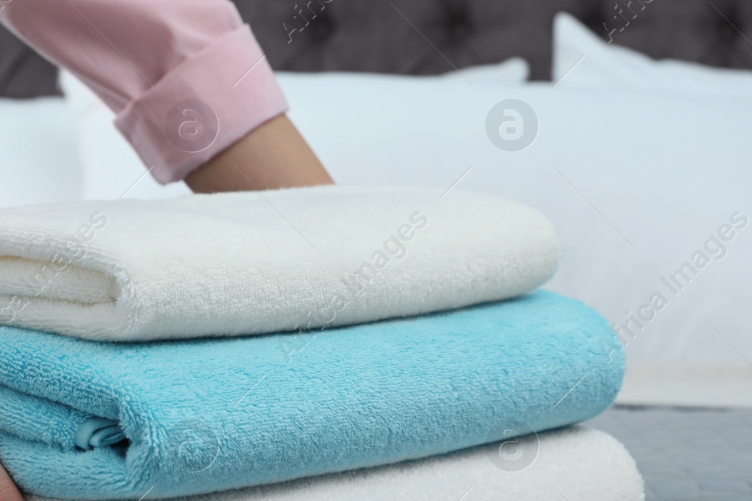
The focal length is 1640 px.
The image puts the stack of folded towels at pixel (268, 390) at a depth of 70 centimetres.
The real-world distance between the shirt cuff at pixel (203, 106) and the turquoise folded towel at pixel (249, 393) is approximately 35 centimetres.
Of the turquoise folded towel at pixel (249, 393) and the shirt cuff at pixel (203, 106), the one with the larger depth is the shirt cuff.
